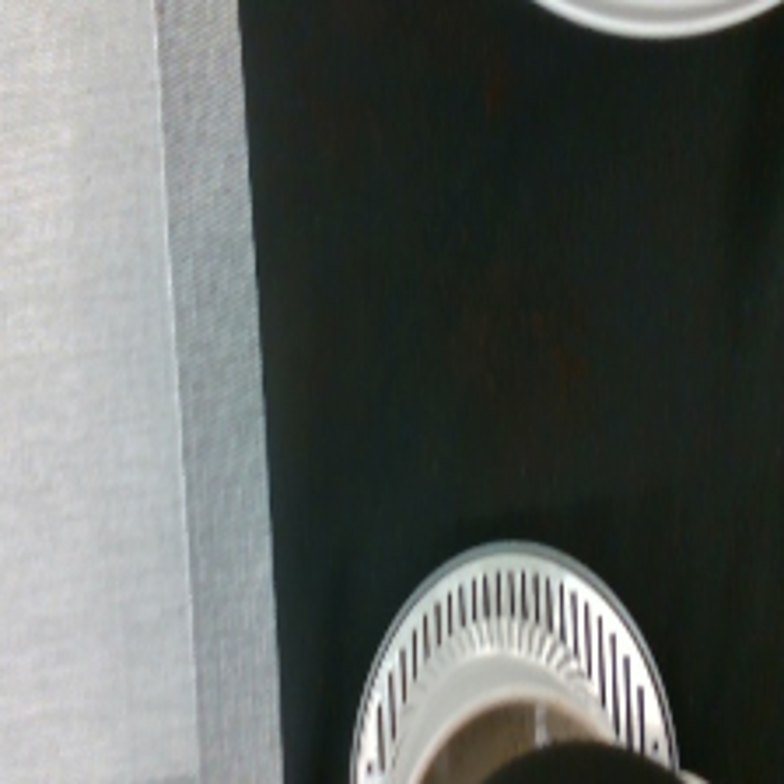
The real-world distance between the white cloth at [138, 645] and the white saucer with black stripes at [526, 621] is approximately 7.5 in.
